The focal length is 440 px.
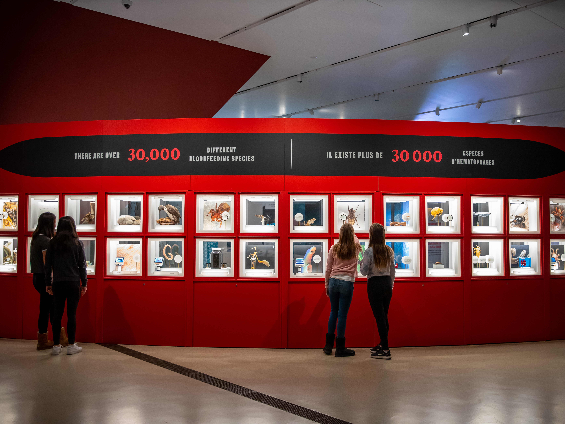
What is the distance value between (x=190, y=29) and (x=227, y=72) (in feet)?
3.31

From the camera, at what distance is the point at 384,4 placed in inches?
246

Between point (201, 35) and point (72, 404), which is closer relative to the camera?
point (72, 404)

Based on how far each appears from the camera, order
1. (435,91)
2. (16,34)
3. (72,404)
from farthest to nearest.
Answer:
(435,91), (16,34), (72,404)

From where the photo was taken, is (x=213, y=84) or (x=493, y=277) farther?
(x=213, y=84)

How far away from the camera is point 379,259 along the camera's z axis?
484 centimetres

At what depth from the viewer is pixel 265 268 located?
18.2 ft

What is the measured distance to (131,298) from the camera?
5.56 m

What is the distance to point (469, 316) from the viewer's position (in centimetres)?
554

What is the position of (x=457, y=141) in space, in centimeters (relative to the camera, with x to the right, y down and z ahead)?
(228, -93, 566)

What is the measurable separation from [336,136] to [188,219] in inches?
84.0

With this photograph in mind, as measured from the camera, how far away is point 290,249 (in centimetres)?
545

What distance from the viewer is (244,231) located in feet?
18.1

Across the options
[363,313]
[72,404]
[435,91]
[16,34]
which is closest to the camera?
[72,404]

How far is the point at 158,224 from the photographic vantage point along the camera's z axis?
5.66 m

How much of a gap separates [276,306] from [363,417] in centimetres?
233

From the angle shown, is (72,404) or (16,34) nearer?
(72,404)

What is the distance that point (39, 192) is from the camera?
5879mm

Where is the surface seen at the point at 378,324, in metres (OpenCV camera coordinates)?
(1.08, 1.26, 4.89)

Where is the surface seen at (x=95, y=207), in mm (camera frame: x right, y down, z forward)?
(-2427, -57, 5743)

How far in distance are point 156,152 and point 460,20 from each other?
16.3 ft

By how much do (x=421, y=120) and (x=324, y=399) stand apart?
3.72 metres

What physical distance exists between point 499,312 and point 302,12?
5.14 meters
